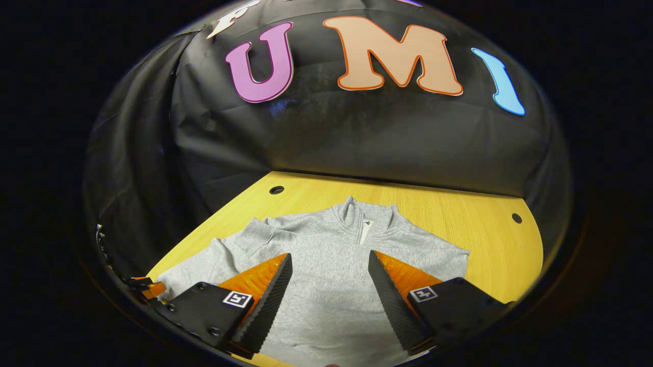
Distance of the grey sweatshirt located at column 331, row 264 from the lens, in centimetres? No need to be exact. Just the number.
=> 28
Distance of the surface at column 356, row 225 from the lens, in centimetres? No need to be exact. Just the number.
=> 37
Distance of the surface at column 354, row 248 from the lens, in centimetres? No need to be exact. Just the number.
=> 31
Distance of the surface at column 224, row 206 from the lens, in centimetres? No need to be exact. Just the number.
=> 50
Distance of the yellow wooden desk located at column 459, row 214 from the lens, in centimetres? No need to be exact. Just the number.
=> 35
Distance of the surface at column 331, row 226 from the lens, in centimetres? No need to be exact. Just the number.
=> 37
